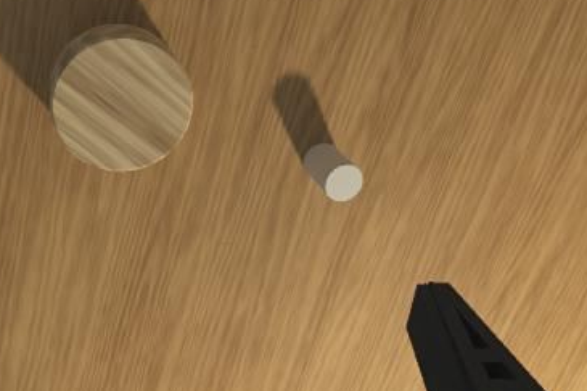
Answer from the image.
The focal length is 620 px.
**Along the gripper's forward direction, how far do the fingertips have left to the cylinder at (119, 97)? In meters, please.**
0.162 meters.

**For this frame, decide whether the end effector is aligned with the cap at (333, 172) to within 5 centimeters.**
No.

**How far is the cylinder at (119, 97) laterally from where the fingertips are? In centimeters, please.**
Left by 3.2 centimeters.

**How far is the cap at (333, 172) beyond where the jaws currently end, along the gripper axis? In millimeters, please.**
177 millimeters.

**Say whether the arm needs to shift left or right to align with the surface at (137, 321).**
Left.

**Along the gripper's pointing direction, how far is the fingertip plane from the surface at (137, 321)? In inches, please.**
6.5 inches.

